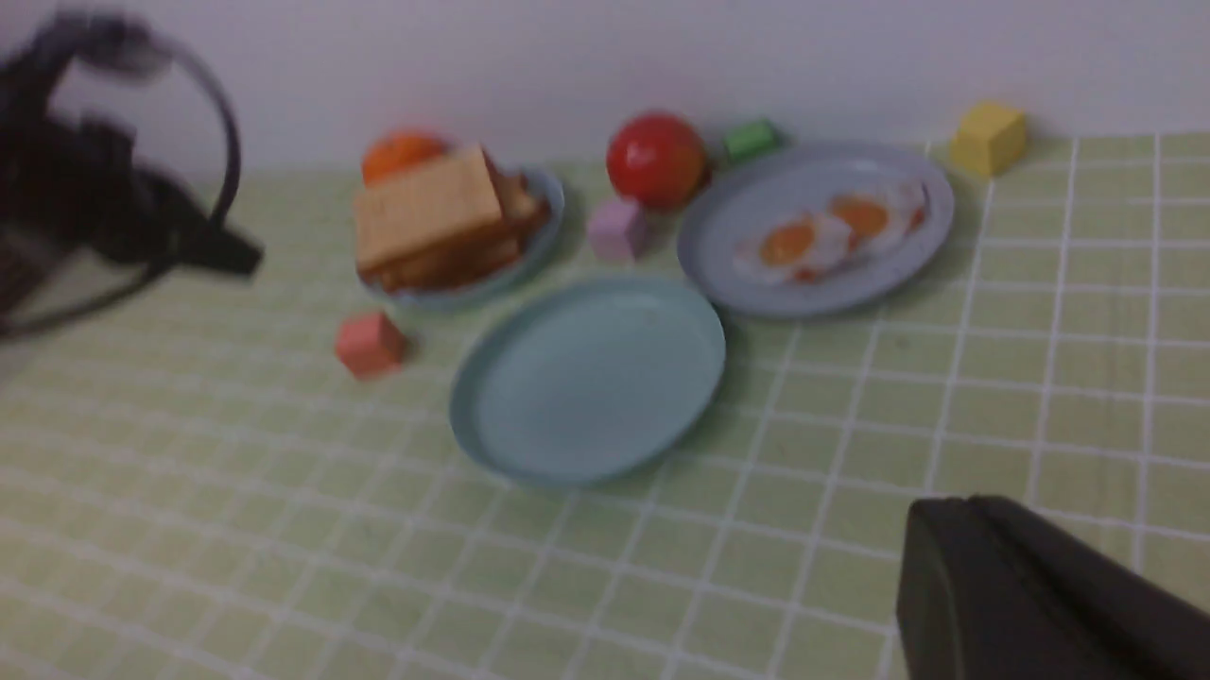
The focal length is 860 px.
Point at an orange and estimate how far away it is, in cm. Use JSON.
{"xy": [405, 149], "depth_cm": 77.3}
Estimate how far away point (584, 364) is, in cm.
57.9
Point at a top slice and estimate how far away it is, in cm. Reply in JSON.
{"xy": [430, 206], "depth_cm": 64.6}
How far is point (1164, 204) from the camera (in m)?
0.512
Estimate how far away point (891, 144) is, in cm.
61.1
